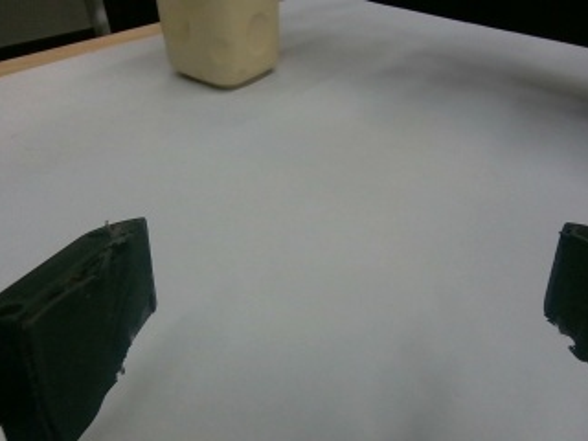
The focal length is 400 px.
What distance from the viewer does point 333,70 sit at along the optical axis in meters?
0.392

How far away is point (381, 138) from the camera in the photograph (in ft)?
0.968

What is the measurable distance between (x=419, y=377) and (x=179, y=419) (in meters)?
0.092

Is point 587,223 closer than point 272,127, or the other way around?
point 587,223

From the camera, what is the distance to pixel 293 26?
49.7cm

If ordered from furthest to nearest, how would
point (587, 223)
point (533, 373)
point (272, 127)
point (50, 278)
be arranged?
point (272, 127) > point (587, 223) > point (533, 373) > point (50, 278)

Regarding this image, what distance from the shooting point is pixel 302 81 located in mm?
370

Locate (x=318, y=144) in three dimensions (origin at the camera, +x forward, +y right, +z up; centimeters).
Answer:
(28.7, 1.8, 5.5)

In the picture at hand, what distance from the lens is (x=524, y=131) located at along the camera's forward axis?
0.311 meters

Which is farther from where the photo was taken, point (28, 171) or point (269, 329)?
point (28, 171)

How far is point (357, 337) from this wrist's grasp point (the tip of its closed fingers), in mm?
72

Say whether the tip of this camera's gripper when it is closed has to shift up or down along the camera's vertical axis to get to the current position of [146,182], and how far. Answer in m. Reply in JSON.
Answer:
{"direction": "up", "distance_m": 0.031}

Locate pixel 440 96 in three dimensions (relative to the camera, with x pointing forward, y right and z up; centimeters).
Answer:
(35.6, 13.3, 11.3)

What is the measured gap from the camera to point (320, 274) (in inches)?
7.69

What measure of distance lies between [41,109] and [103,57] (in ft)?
0.373

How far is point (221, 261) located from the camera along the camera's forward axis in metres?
0.200

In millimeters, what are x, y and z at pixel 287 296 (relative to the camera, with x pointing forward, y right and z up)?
(185, -3, -35)

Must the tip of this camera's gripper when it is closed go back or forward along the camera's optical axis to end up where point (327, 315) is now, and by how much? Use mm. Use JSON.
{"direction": "forward", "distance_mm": 65}

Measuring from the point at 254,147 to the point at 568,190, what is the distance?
0.213 m

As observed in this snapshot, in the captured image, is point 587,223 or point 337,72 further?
point 337,72

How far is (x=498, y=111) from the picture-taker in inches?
13.21

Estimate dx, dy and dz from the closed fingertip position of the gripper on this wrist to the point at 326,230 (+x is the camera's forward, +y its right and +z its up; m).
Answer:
(0.107, 0.003, 0.002)

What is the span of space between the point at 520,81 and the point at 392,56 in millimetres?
134

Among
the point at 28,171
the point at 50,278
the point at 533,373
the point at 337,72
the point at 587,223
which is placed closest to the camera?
the point at 50,278

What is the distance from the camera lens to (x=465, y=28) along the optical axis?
517 mm

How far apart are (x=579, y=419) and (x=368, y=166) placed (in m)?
0.177
